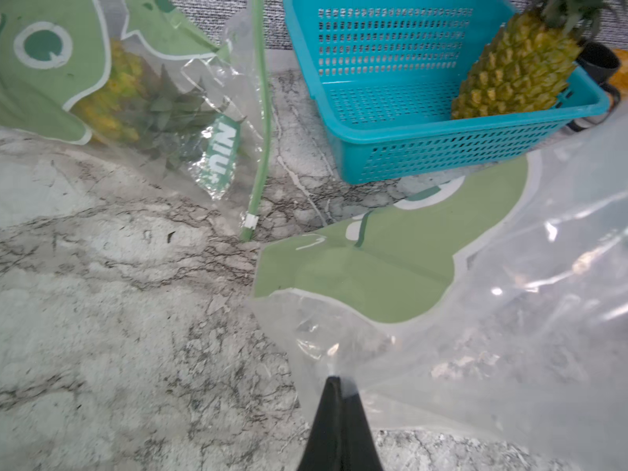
What's the distance from my viewpoint to point (58, 251)? Use centimetres. Return JSON.

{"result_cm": 27.6}

In terms of distance to the camera, which is greater: point (600, 81) or point (143, 249)? Return JSON.

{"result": "point (600, 81)"}

Find the distance between point (58, 251) and point (218, 432). Use centimetres. Return JSON.

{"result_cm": 22.5}

What's the length of the vector from point (600, 81) to point (356, 162)? Use centimetres. Return JSON.

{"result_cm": 37.8}

Which is the more distant of point (243, 428) and point (356, 162)? Return JSON.

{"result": "point (356, 162)"}

What's the depth of point (67, 298) in this frame? Use centimetres. Return JSON.

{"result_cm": 25.6}

From where this photo was taken, how far away is point (218, 432)? Use centimetres. Return JSON.

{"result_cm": 21.3}

